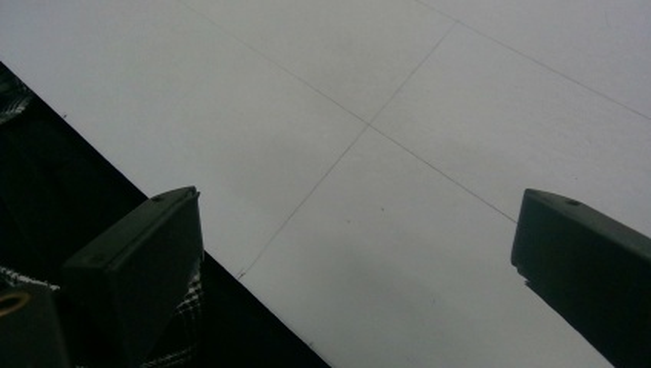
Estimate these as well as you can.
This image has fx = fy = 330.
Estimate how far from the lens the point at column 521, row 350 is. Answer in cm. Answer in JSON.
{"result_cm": 15.0}
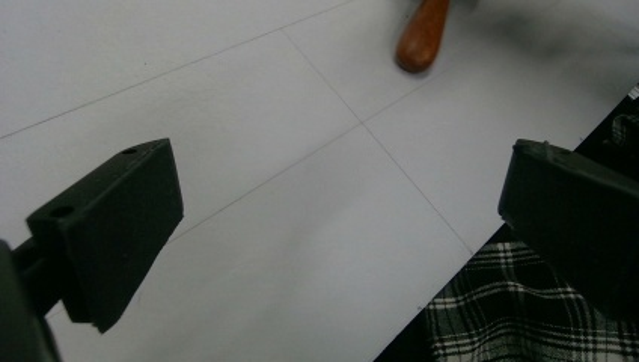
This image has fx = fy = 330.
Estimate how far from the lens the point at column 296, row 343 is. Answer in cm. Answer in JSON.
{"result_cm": 15.7}
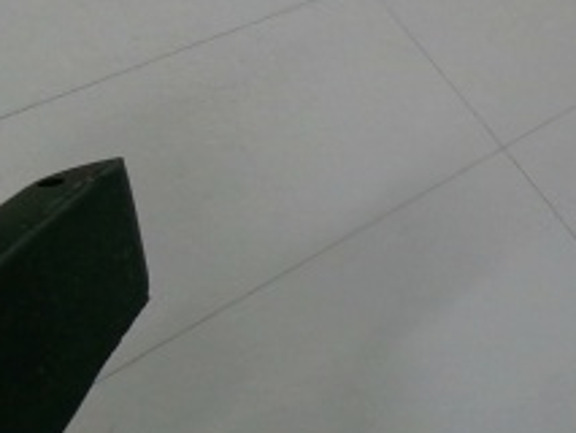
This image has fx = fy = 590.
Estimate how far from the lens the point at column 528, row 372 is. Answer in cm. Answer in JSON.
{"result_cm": 17.5}
